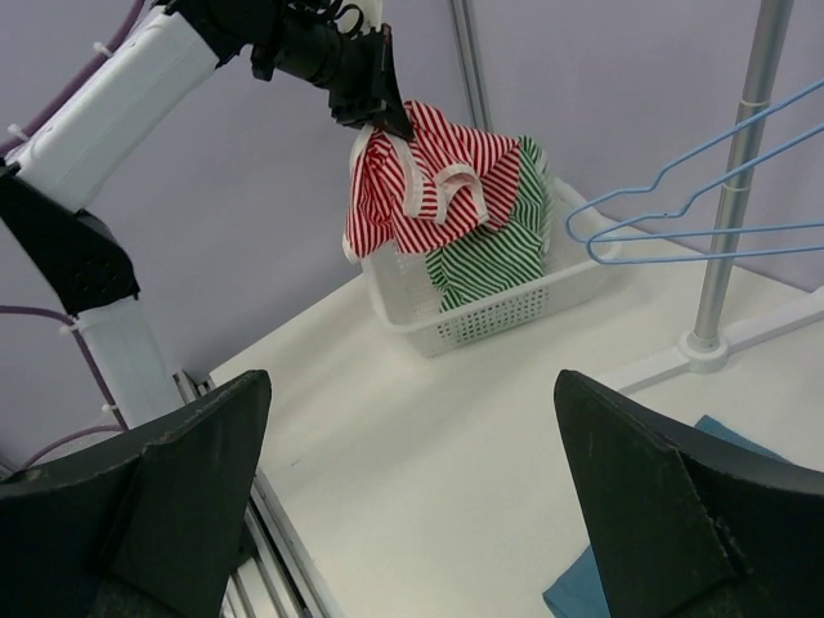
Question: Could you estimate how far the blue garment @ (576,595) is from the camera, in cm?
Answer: 47.8

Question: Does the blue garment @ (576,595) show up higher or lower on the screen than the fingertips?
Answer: lower

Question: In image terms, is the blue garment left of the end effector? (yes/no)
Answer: no

